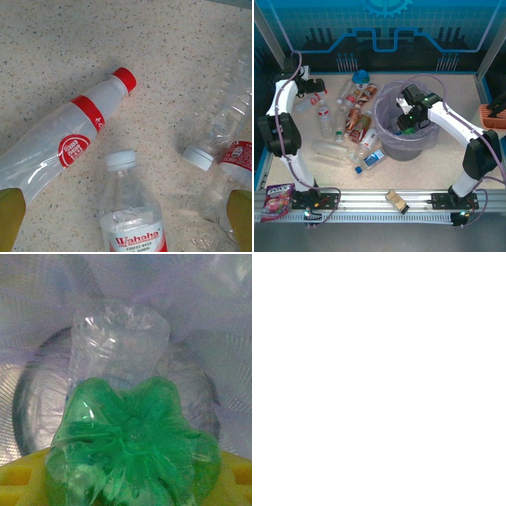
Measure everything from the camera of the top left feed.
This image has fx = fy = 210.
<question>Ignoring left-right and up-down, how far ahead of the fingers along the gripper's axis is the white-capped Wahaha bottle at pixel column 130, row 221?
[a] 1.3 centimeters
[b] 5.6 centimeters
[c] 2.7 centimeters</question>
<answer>b</answer>
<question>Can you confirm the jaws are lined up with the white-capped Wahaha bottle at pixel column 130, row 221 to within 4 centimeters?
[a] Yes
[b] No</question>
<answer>b</answer>
